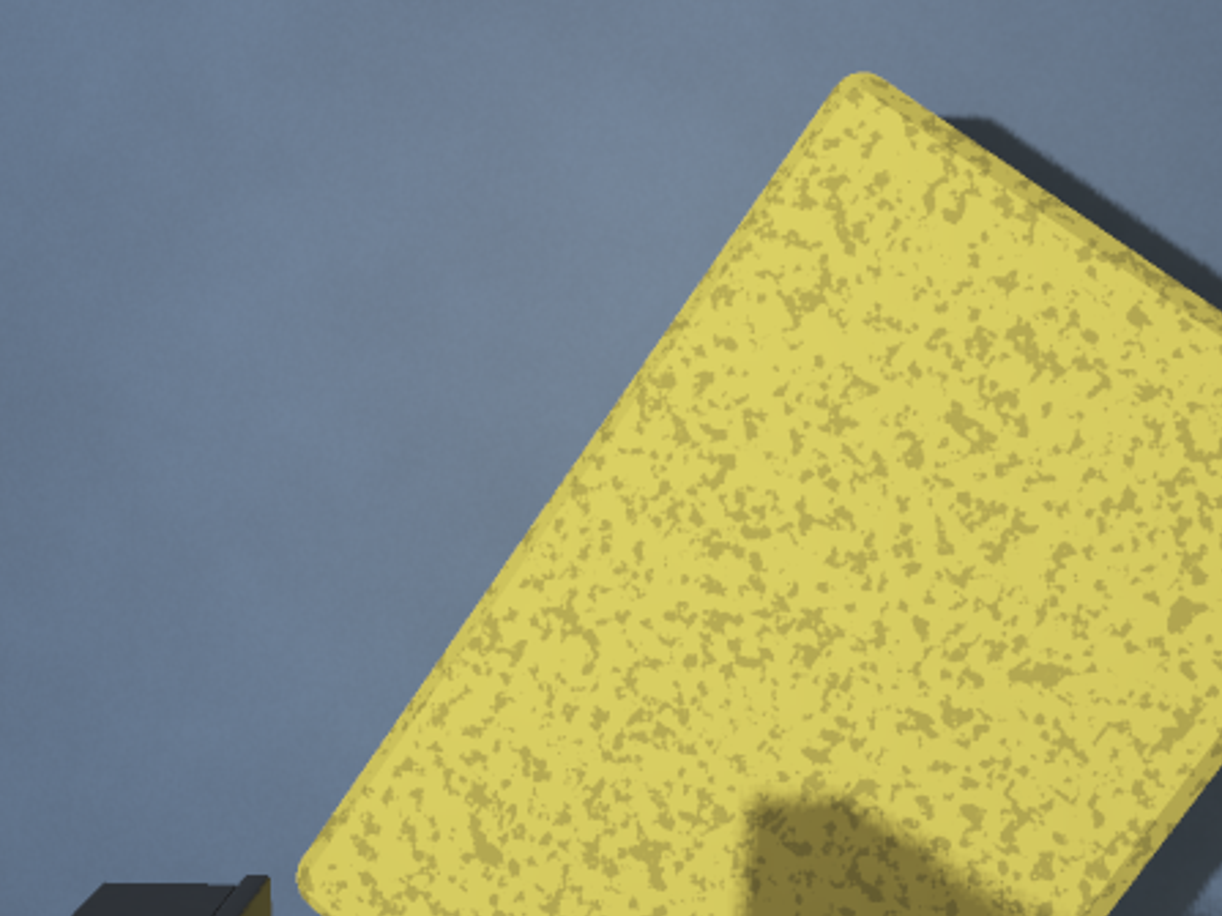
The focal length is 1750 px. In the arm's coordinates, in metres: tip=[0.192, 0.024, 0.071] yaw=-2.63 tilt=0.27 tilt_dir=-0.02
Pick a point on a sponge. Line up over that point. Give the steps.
Sponge: pixel (865, 619)
Going straight down, the gripper lands at: (954, 804)
Error right in the picture ≈ -0.009 m
Error up in the picture ≈ 0.017 m
Picture right, in the arm's axes = (cos(yaw), sin(yaw)) = (cos(-2.63), sin(-2.63)) = (-0.872, -0.490)
Picture up, in the arm's axes = (-sin(yaw), cos(yaw)) = (0.490, -0.872)
Move = error right · picture right + error up · picture up = -0.009 · (-0.872, -0.490) + 0.017 · (0.490, -0.872) = (0.016, -0.010) m
Target = tip + move = (0.192, 0.024) + (0.016, -0.010) = (0.208, 0.014) m
Length of the move = √(0.016² + (-0.010)²) = 0.019 m
Lined up before moving (within 0.02 m)? 0.019 < 0.02, so yes
